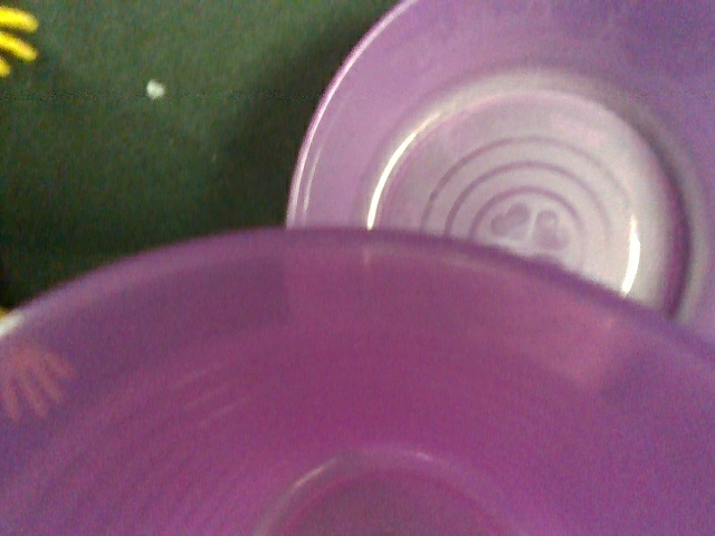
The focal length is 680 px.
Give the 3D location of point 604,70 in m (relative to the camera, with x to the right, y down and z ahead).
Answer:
(0.062, -0.050, 0.171)

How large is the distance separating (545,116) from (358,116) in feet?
0.187

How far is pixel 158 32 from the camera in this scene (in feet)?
0.598

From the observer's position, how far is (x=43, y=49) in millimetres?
182

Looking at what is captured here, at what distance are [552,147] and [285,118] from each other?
0.234 feet

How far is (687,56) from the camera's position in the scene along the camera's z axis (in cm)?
15.6

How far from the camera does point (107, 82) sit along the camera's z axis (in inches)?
7.19

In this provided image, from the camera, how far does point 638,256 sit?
7.08 inches

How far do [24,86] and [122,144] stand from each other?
3.0 cm

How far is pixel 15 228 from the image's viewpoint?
0.183 metres

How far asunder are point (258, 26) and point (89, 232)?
0.071 meters

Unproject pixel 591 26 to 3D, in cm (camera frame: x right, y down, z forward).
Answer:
(5.4, -5.6, 15.9)

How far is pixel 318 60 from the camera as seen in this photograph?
0.182m

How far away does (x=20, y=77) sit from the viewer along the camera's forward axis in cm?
18.2

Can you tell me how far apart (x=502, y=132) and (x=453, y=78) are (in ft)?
0.066

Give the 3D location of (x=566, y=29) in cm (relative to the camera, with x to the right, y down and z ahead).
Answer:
(4.9, -5.6, 16.1)

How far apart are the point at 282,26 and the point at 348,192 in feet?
0.170

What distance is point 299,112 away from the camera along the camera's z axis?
18.3 centimetres
